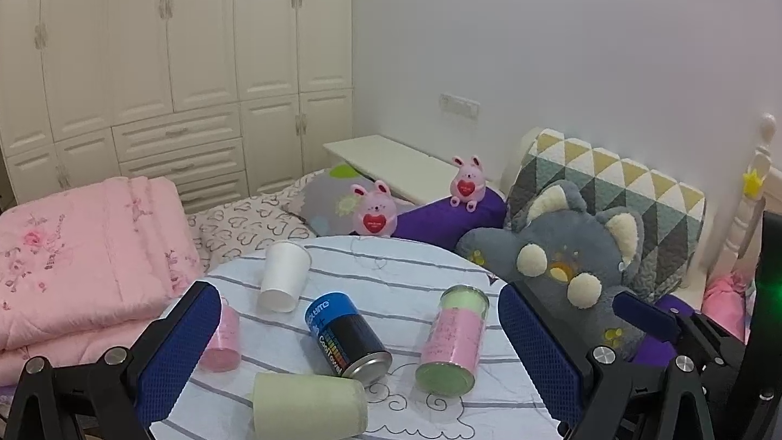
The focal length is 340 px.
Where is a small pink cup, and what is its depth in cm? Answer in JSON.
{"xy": [221, 355], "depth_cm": 32.4}
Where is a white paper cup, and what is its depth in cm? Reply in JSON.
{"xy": [287, 262], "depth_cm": 45.4}
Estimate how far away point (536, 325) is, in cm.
7.9
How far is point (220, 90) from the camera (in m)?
1.760
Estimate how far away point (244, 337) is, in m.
0.389
